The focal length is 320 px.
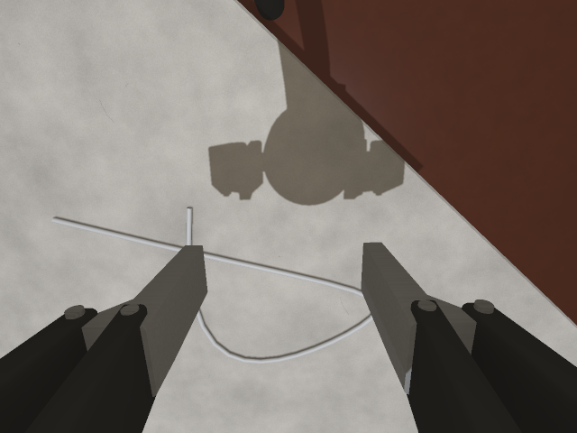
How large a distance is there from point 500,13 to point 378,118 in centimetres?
47.9

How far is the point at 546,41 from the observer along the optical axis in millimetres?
1014

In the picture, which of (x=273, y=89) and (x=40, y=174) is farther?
(x=40, y=174)

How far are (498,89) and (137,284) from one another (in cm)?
124.5

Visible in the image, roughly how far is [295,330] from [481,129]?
3.699 feet

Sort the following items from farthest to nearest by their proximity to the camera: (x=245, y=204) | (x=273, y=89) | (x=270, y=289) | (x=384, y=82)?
(x=384, y=82)
(x=270, y=289)
(x=245, y=204)
(x=273, y=89)

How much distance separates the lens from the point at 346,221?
25.3 centimetres

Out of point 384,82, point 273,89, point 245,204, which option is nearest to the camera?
point 273,89

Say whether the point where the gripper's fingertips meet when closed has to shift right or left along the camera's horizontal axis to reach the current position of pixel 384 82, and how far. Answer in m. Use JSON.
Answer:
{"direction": "right", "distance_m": 0.328}

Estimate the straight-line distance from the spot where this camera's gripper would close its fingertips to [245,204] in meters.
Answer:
0.122

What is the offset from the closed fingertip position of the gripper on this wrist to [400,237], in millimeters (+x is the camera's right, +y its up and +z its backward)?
(93, 6, -116)

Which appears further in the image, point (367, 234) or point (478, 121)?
point (478, 121)

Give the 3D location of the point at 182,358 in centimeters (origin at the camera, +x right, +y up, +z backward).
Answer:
(-10.0, -13.5, -29.9)

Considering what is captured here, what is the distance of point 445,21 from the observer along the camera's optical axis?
1.009m

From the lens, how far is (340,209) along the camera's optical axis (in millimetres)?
251

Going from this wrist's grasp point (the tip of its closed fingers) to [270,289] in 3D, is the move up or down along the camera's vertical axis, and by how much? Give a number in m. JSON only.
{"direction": "down", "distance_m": 0.040}

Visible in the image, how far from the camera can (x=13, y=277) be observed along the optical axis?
0.281m

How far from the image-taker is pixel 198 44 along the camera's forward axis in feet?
0.726

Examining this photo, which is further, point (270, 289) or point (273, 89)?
point (270, 289)

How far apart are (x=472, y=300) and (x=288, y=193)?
18.2 centimetres

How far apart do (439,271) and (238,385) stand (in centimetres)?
21.5

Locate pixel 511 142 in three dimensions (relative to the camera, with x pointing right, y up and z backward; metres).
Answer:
(0.783, 0.261, -1.105)

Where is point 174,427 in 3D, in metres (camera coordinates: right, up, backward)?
(-0.117, -0.216, -0.324)

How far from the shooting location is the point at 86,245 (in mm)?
269

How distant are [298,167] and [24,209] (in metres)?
0.231

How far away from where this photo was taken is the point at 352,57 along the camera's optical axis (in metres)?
1.050

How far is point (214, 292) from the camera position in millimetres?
277
